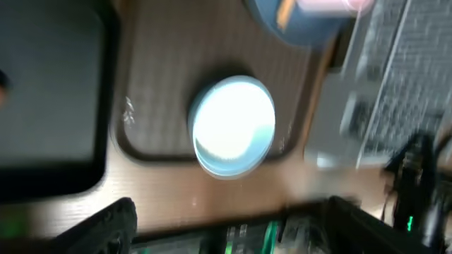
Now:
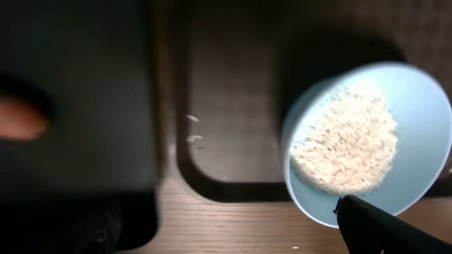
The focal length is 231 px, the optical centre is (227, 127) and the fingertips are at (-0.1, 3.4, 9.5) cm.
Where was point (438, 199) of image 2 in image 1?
[271, 166]
